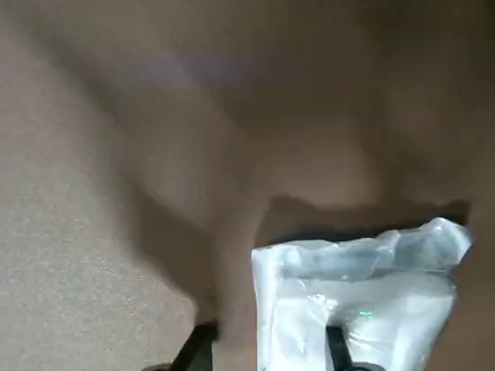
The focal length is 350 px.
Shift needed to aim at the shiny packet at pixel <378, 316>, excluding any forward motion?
It needs 1.8 inches right and 0.6 inches up.
